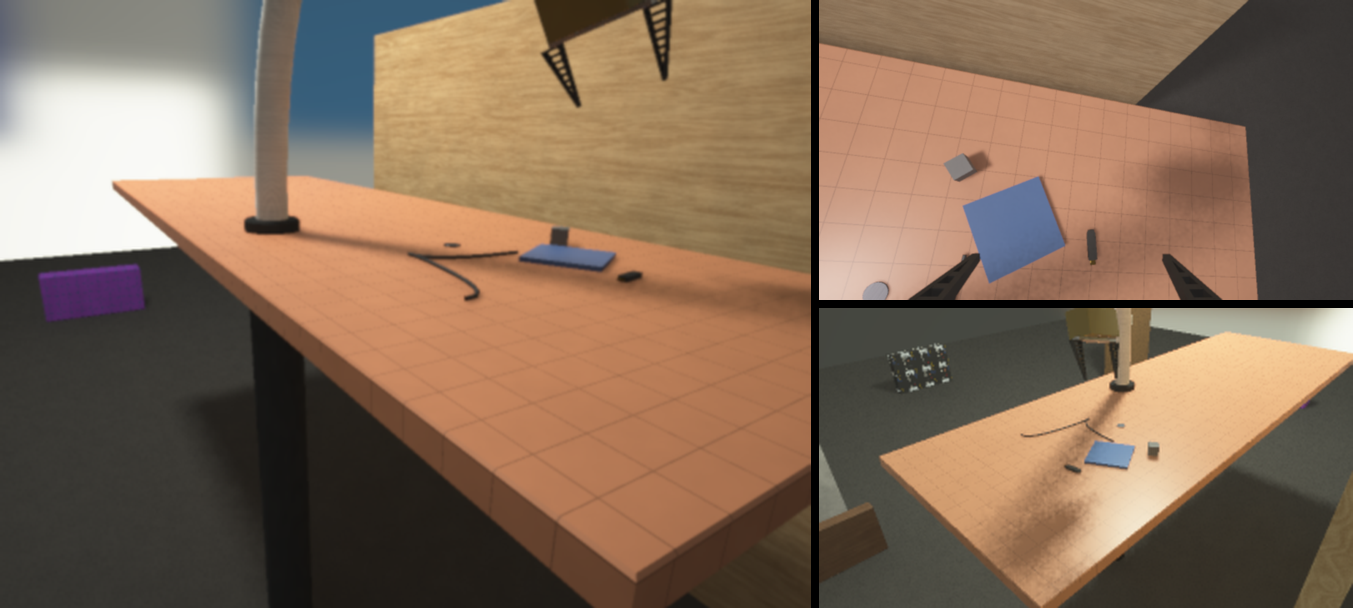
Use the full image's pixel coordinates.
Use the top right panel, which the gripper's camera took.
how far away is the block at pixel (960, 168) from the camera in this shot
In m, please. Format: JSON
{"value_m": 0.301}
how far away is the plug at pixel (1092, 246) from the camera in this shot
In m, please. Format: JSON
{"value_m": 0.336}
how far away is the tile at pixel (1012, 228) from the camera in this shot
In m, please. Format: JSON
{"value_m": 0.318}
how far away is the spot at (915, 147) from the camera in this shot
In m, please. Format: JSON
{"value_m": 0.318}
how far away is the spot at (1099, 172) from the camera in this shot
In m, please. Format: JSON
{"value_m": 0.370}
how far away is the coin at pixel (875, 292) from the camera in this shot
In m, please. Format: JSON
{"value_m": 0.274}
